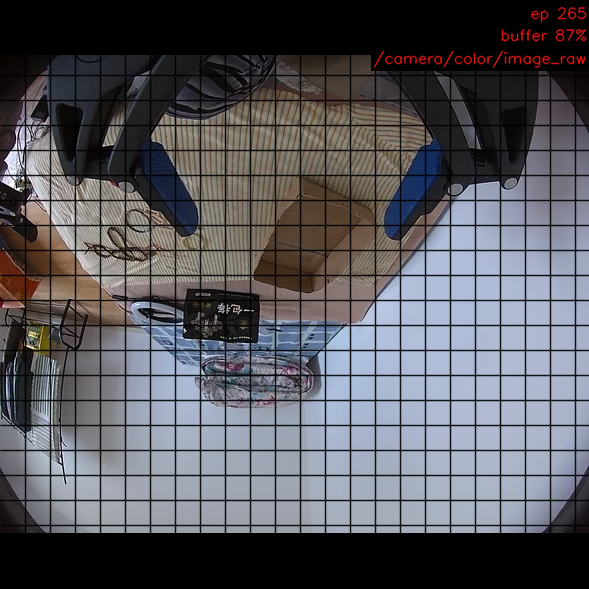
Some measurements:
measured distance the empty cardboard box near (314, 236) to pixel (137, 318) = 34.8 in
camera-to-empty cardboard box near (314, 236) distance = 18.8 in
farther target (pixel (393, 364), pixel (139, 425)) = pixel (139, 425)
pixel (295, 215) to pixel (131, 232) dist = 15.1 in
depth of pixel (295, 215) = 16.7 in
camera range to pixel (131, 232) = 16.4 in
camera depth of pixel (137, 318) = 34.0 in
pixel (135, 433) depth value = 53.1 in
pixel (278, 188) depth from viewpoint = 14.7 in
